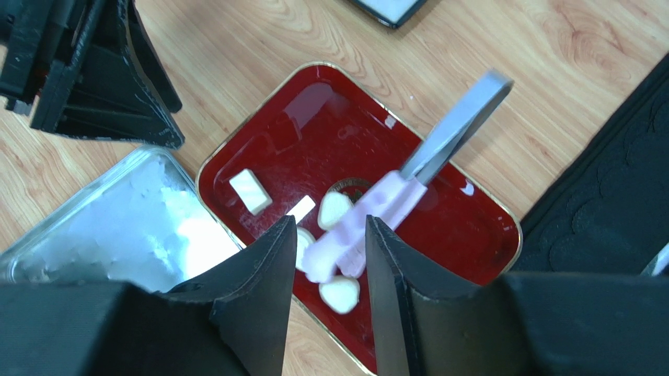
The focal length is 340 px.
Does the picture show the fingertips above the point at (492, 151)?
no
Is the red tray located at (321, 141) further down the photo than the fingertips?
no
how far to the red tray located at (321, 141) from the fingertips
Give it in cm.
16.4 cm
